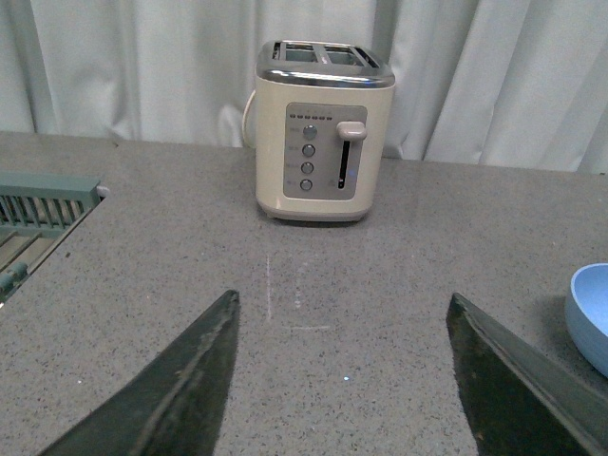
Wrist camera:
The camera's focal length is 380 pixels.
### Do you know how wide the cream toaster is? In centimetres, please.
Around 14.2 centimetres

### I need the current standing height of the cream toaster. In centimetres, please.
Around 19.0 centimetres

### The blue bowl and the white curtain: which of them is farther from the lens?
The white curtain

